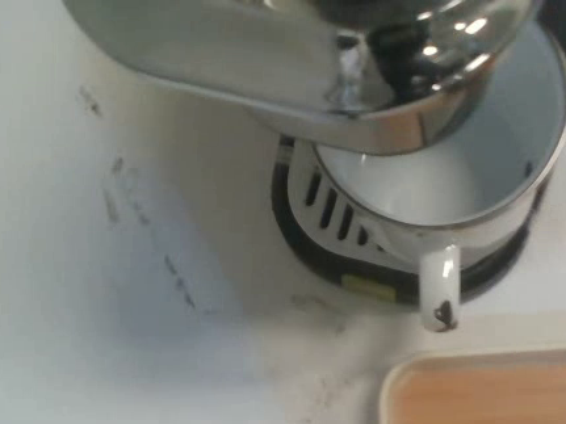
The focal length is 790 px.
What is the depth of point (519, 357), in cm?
33.7
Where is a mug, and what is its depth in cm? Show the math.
Pixel: (461, 193)
Endpoints: (377, 241), (565, 133)
Size in the image = sqrt((565 - 377)**2 + (241 - 133)**2) = 217 px
True size ~ 7.3 cm
Distance from the camera = focal length * true size / size in the image = 790 * 7.3 / 217 = 26.6 cm
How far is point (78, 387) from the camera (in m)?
0.352
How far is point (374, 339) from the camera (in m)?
0.344
